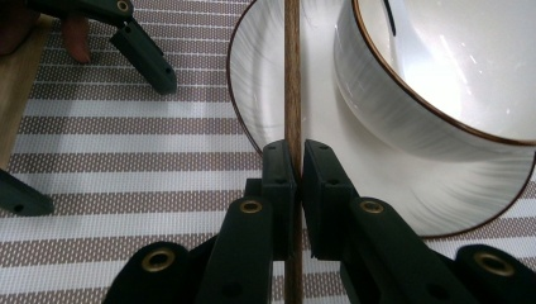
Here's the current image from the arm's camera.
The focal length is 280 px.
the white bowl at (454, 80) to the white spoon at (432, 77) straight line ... 1.2 centimeters.
